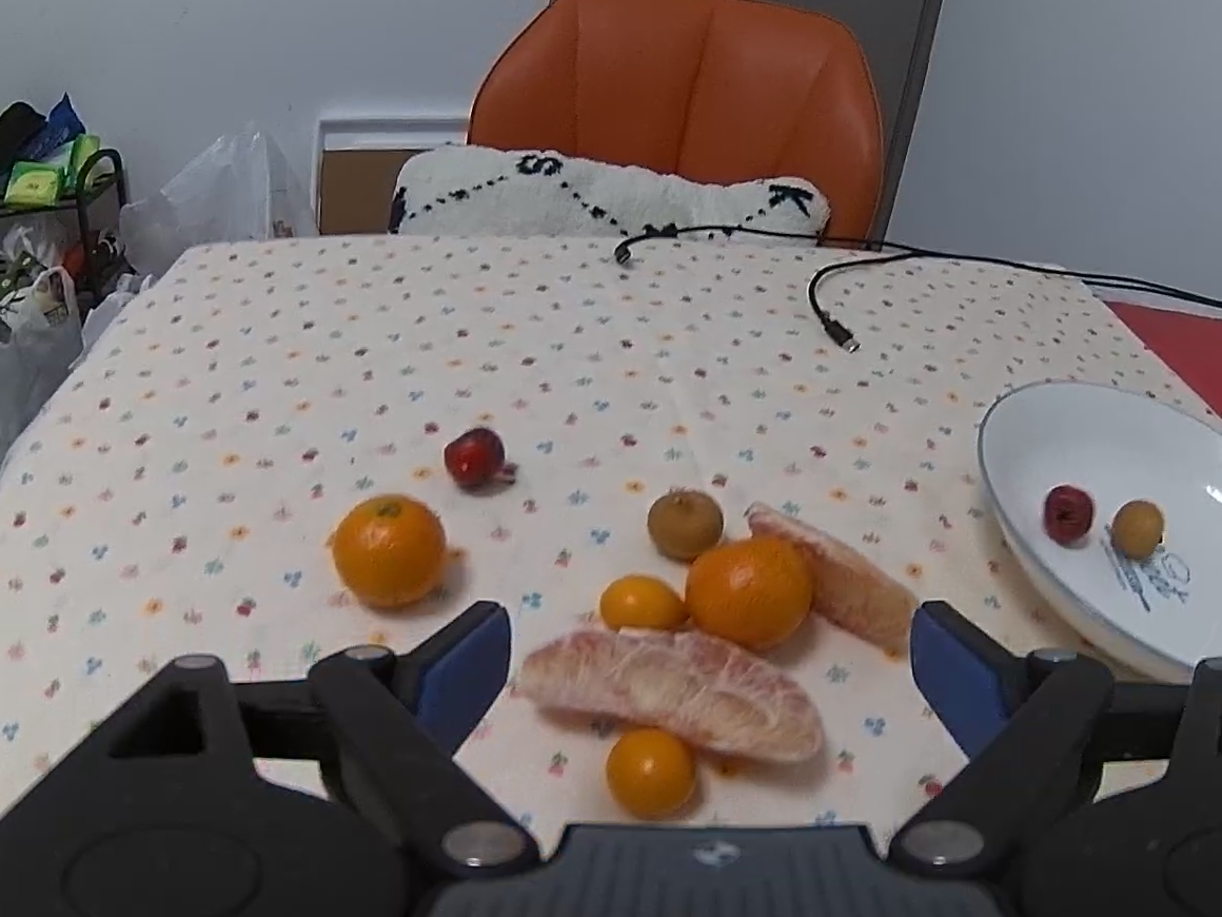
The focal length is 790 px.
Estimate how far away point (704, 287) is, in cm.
50.2
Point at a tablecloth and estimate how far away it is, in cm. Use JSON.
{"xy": [618, 357], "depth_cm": 41.3}
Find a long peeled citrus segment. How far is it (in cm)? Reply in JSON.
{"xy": [671, 691], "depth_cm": 22.0}
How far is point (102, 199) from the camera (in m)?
1.300
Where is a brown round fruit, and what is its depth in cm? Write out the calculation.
Pixel: (684, 523)
Opposite edges: (653, 545), (716, 501)
Size in pixels = √((716 - 653)² + (545 - 501)²) = 77 px
Actual size ≈ 2.9 cm
Distance = focal length × actual size / size in pixels = 790 × 2.9 / 77 = 29.8 cm
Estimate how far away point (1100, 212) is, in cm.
121.6
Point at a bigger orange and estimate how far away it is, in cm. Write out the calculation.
Pixel: (750, 591)
Opposite edges: (692, 565), (813, 609)
Size in pixels = √((813 - 692)² + (609 - 565)²) = 129 px
Actual size ≈ 4.2 cm
Distance = focal length × actual size / size in pixels = 790 × 4.2 / 129 = 25.7 cm
